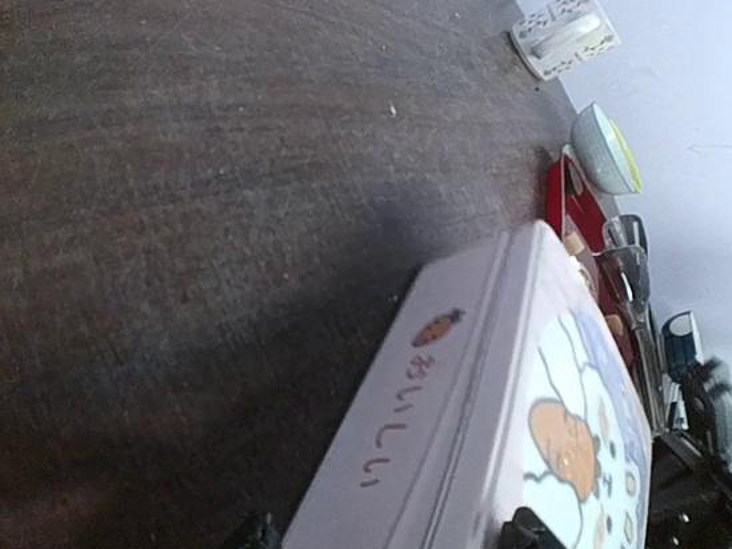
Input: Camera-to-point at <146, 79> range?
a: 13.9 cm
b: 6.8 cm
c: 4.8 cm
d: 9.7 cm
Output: a
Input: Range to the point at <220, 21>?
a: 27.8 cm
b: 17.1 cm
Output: b
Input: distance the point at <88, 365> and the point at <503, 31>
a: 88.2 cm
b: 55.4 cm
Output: b
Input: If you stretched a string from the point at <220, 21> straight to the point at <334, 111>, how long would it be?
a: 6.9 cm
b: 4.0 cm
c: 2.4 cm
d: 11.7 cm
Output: a
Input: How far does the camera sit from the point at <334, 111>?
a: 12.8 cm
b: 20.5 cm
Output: b
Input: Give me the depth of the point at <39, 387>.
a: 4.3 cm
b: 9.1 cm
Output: b
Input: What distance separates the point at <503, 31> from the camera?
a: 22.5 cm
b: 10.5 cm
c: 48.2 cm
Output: c
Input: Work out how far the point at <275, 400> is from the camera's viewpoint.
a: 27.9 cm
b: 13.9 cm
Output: b
